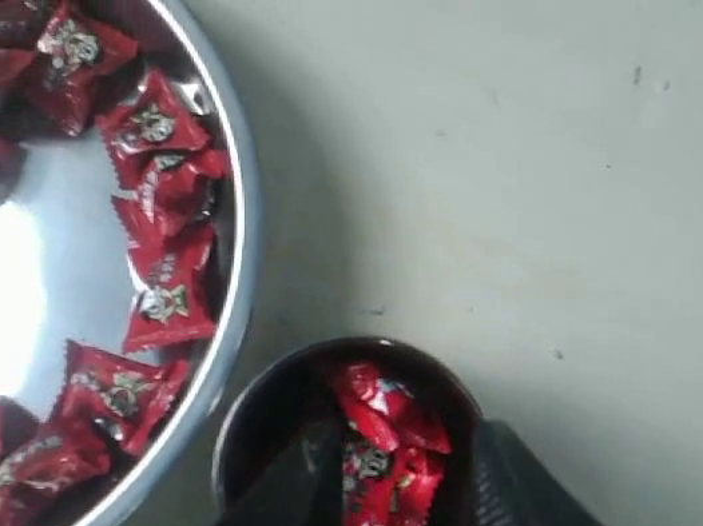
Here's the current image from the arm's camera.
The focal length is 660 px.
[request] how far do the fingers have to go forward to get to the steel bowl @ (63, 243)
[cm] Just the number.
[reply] 11.9
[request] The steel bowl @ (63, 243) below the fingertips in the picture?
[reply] no
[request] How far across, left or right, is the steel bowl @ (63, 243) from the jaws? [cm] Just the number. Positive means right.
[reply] -11.8
